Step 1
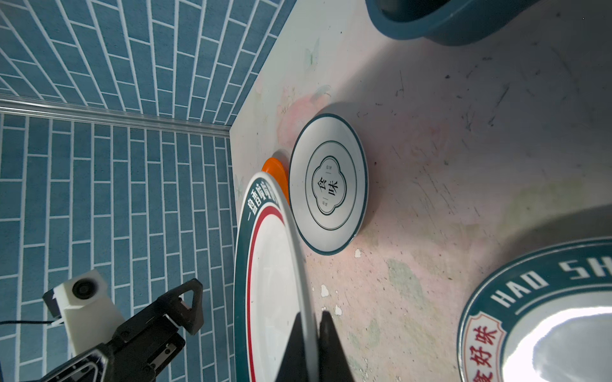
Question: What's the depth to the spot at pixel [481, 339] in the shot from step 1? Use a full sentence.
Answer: The distance from the camera to the spot at pixel [481, 339] in the shot from step 1 is 6.3 inches.

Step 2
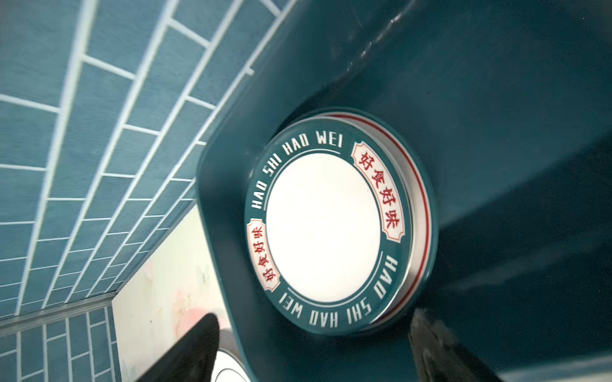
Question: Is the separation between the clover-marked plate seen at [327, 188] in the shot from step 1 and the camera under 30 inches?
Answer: yes

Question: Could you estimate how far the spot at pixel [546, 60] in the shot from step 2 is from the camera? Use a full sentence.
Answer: The spot at pixel [546, 60] in the shot from step 2 sits 5.6 inches from the camera.

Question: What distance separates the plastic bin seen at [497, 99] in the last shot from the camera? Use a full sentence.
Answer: Relative to the camera, the plastic bin seen at [497, 99] in the last shot sits at a depth of 6.1 inches.

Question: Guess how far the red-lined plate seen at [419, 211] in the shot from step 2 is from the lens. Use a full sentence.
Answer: The distance from the camera to the red-lined plate seen at [419, 211] in the shot from step 2 is 6.2 inches.

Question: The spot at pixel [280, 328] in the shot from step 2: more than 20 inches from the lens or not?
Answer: no

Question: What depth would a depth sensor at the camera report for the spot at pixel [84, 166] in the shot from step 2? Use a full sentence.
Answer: The camera is separated from the spot at pixel [84, 166] in the shot from step 2 by 10.3 inches.

